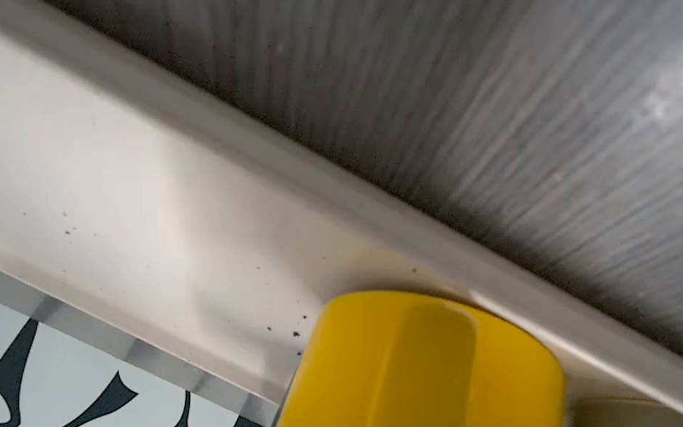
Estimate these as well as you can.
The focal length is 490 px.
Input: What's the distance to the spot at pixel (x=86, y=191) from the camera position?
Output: approximately 7.2 inches
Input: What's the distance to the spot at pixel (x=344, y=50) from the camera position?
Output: approximately 3.2 inches
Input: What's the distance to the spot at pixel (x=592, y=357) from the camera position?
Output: approximately 3.7 inches
